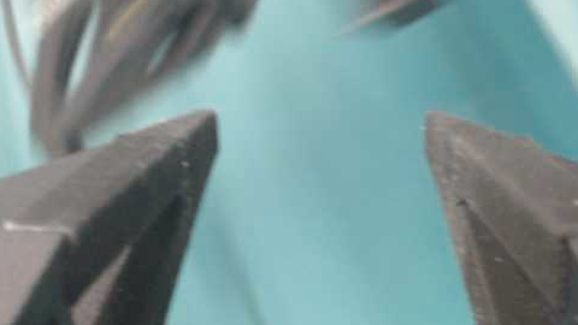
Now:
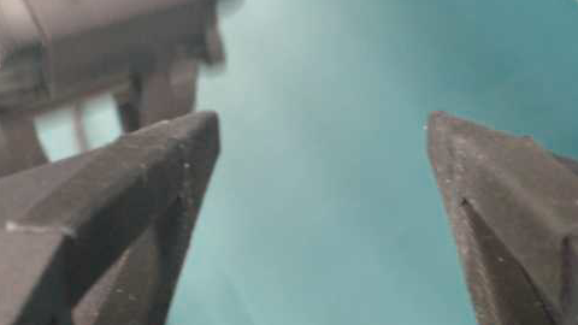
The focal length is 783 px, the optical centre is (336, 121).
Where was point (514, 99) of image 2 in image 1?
[494, 119]
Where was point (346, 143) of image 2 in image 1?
[328, 132]
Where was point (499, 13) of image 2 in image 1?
[491, 31]
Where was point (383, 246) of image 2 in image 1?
[351, 243]
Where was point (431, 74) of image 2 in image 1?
[420, 78]
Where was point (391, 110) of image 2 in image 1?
[377, 106]
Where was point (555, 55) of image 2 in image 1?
[538, 84]
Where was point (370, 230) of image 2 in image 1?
[341, 224]
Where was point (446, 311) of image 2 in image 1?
[403, 318]
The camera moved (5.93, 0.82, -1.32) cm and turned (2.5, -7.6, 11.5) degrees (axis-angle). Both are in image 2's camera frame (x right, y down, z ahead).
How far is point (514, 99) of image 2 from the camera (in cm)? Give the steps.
Match in image 1: (494, 119)
Lens distortion: small
Without the rotation = (494, 119) rotated by (-2.5, 7.6, -11.5) degrees = (605, 110)
Parallax in x = 605 - 514 = 91 px
Pixels from centre = 605 - 336 = 269 px
Depth = (focal length × move right - pixels from centre × move ahead) / parallax = (783 × 5.93 - 269 × (-1.32)) / 91 = (4643.19 - (-355.08)) / 91 = 4998.27 / 91 = 54.9 cm
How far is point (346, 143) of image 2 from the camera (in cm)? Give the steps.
Match in image 1: (328, 132)
Lens distortion: small
Without the rotation = (328, 132) rotated by (-2.5, 7.6, -11.5) degrees = (438, 157)
Parallax in x = 438 - 346 = 92 px
Pixels from centre = 438 - 336 = 102 px
Depth = (focal length × move right - pixels from centre × move ahead) / parallax = (783 × 5.93 - 102 × (-1.32)) / 92 = (4643.19 - (-134.64)) / 92 = 4777.83 / 92 = 51.9 cm
